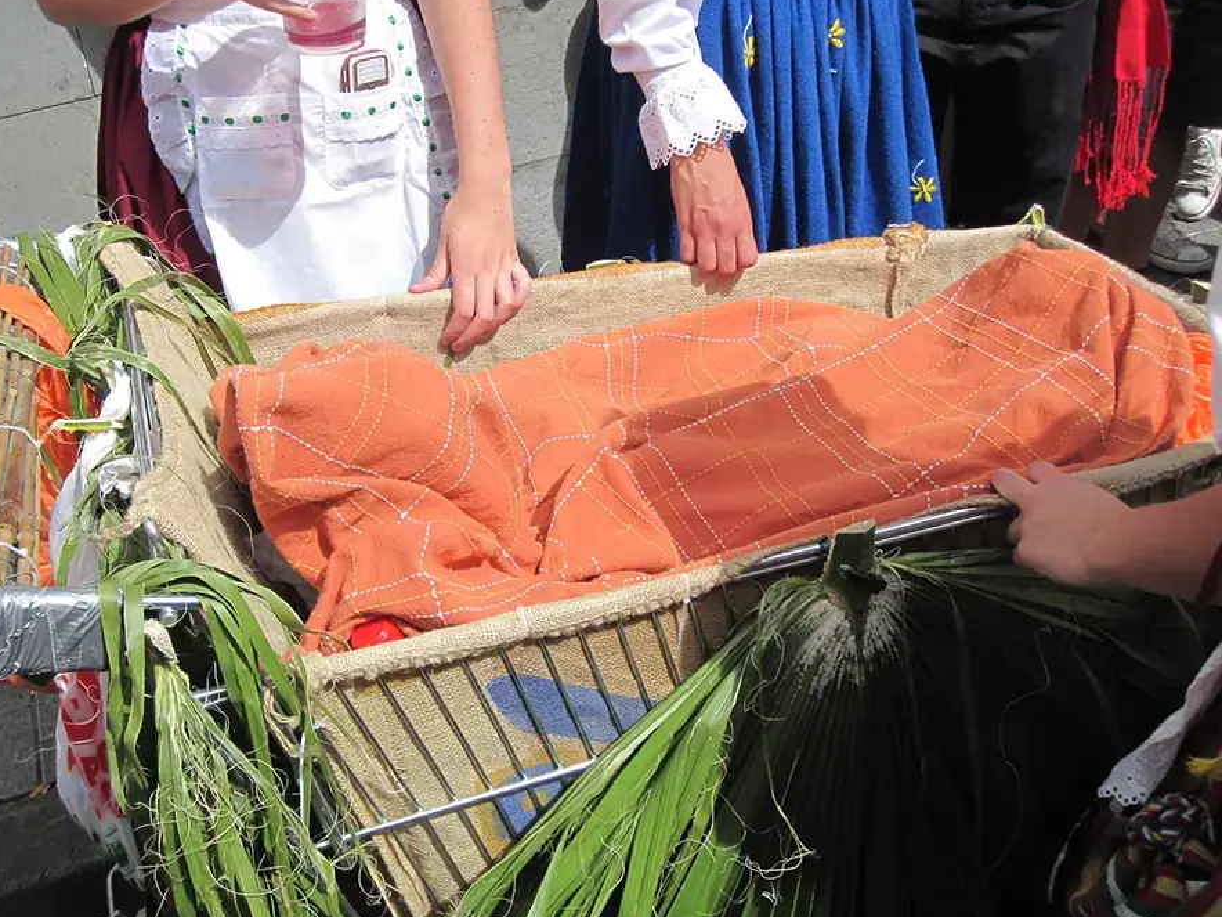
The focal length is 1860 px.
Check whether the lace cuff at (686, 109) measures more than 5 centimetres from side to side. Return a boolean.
True
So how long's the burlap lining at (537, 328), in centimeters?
107
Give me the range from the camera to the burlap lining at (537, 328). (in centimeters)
192
